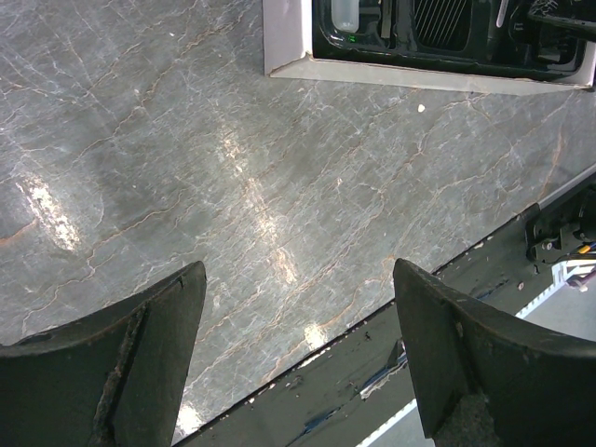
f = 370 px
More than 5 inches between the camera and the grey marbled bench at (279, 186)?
yes
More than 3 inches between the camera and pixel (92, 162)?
yes
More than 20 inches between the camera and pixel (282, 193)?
no
